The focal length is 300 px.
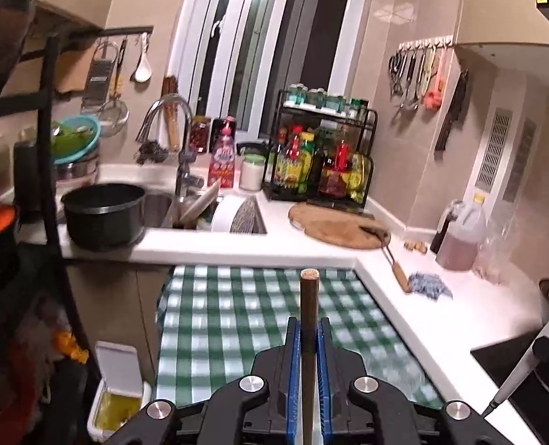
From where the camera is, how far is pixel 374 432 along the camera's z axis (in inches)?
2.18

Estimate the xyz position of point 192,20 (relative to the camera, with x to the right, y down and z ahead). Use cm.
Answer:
(-38.2, -88.7, 105.1)

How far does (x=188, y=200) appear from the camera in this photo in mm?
1067

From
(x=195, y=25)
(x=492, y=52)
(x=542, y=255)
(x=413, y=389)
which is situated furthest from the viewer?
(x=195, y=25)

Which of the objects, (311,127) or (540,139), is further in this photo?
(311,127)

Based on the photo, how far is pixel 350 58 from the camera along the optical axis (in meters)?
1.176

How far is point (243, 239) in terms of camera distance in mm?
802

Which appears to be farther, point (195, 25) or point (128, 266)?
point (195, 25)

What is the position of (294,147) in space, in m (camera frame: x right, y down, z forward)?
(0.070, -0.273, 1.063)

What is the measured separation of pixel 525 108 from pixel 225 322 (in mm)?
1063

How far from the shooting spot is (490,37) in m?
0.531

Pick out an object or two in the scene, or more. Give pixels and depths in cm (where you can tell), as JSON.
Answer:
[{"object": "single wooden chopstick", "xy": [308, 353]}, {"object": "green checked tablecloth", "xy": [232, 324], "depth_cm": 56.0}]

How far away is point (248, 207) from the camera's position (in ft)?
3.048

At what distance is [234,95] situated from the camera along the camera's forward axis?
1211 mm

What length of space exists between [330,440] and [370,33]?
4.648ft

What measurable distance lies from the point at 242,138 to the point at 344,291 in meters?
0.846

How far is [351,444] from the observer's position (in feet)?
0.188

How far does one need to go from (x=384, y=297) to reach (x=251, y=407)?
2.104 feet
